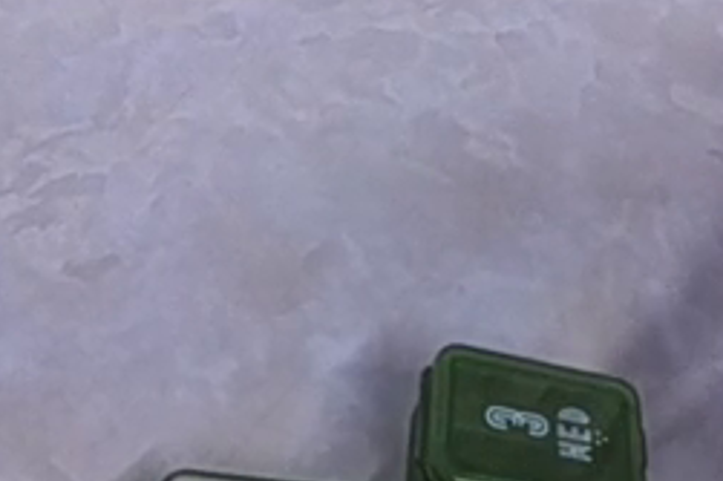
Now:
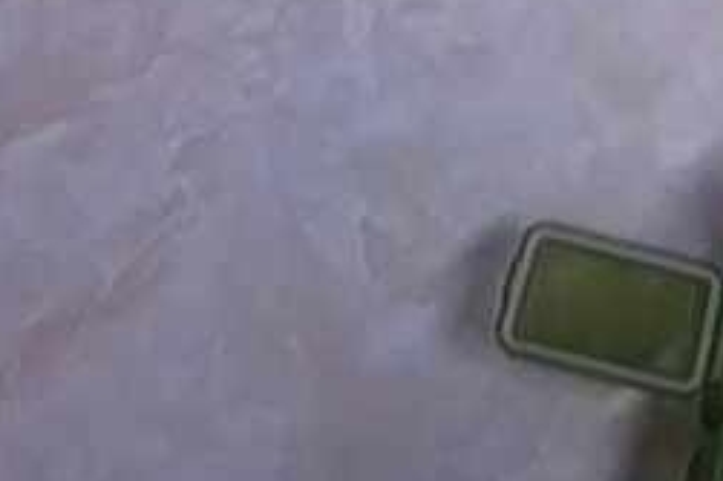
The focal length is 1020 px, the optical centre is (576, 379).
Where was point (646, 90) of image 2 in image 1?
[293, 285]
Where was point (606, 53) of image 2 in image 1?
[245, 248]
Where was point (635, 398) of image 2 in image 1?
out of view
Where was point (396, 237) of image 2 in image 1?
out of view
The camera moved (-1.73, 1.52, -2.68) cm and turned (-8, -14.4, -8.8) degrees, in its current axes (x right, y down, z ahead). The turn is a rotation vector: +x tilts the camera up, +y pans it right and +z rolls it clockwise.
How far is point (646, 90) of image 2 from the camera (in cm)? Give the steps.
In image 1: (293, 285)
Lens distortion: too large to triangulate
Estimated depth ≈ 23.6 cm
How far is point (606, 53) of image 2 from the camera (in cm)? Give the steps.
In image 1: (245, 248)
Lens distortion: too large to triangulate
Estimated depth ≈ 23.7 cm
